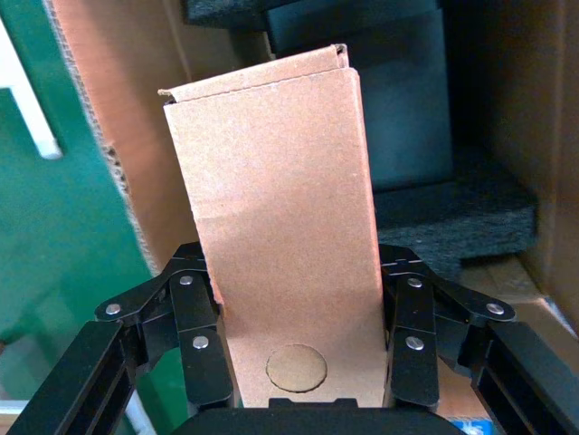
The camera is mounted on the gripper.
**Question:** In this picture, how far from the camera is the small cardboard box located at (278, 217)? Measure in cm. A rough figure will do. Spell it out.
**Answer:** Twelve centimetres

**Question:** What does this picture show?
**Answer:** A black robotic gripper has its fingers on either side of a plain brown cardboard box, above a larger open carton.

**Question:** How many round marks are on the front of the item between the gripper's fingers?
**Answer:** There is one round mark, near the bottom.

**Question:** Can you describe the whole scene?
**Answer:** A black two-fingered gripper is around a plain brown cardboard box in the middle of the view. Behind it is a larger open cardboard carton with black foam and a dark boxy object inside. To the left is a green surface with a white, rod-like object on it.

